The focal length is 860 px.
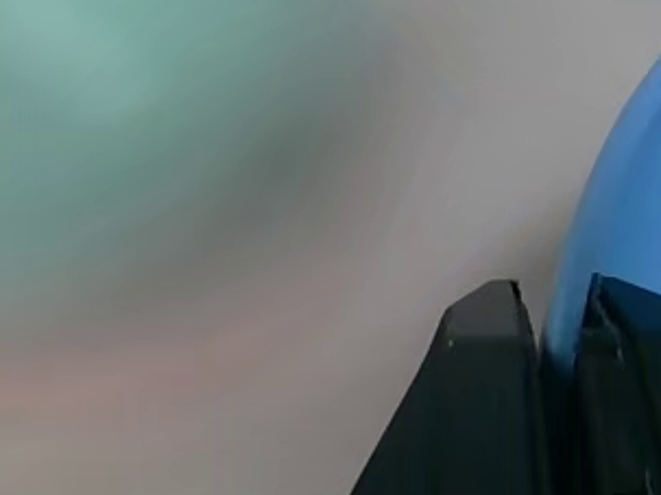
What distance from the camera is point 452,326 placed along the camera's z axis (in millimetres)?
80

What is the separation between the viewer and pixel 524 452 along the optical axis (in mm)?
66

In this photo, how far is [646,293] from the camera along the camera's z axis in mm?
80

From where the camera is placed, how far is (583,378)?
0.231 feet

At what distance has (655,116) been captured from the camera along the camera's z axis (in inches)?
3.82

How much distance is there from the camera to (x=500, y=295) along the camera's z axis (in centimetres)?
8.6

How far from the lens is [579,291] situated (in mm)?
85

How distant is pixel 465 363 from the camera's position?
0.242ft
